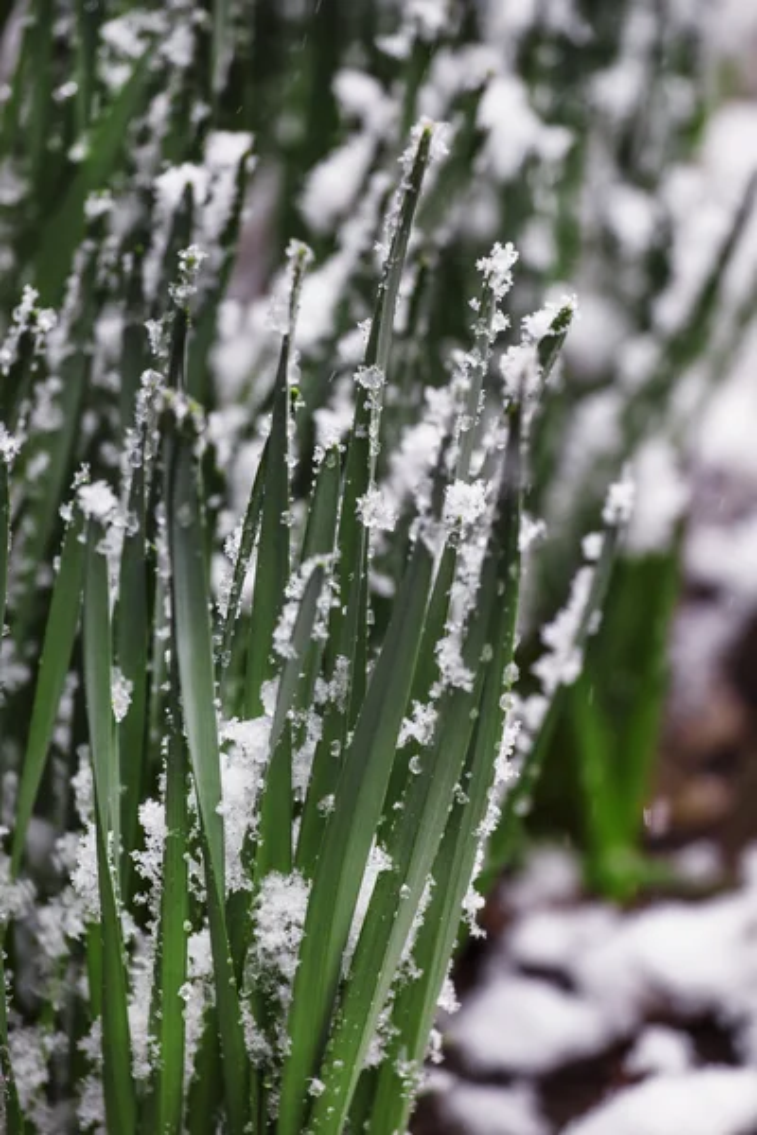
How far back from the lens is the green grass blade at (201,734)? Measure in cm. 37.6 centimetres.
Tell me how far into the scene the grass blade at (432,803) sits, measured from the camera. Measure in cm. 37.6 centimetres.
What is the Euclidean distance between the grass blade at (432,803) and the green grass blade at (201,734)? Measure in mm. 48 millimetres.
